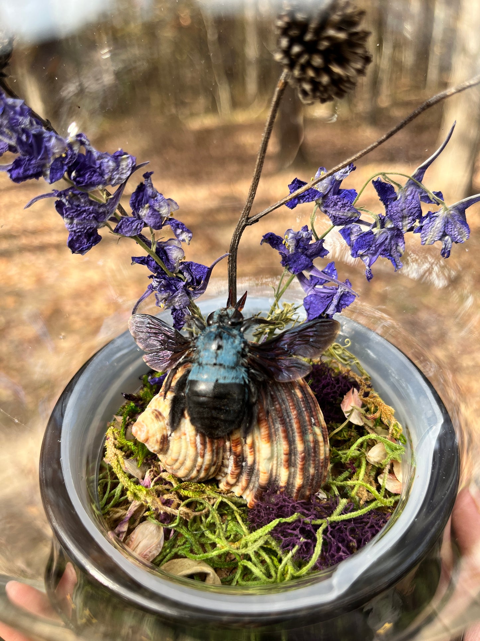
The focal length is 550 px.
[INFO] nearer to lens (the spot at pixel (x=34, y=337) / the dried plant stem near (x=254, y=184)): The dried plant stem near (x=254, y=184)
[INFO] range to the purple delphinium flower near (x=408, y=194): 13 cm
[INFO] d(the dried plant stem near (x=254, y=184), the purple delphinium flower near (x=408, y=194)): 4 cm
